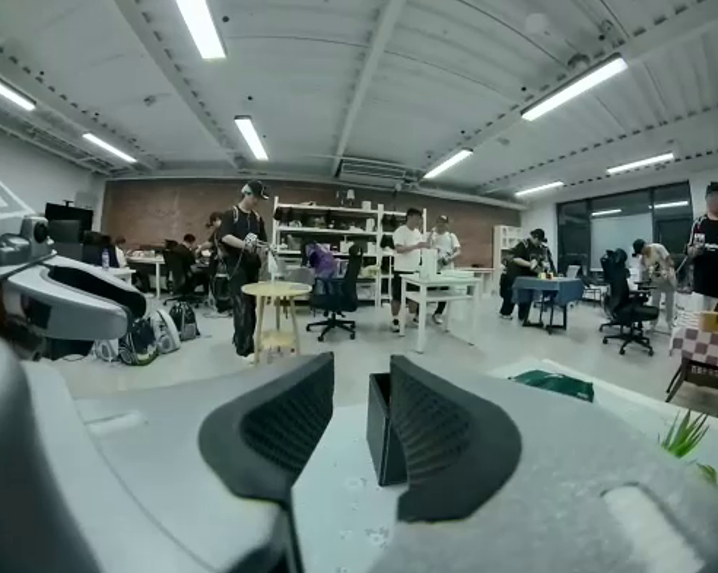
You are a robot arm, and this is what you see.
Point to the brick wall. If something is missing from the image, reply none.
171,199

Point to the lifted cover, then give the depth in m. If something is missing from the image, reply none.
none

Is the spot at pixel 359,188 farther from the camera than the spot at pixel 439,315?
Yes.

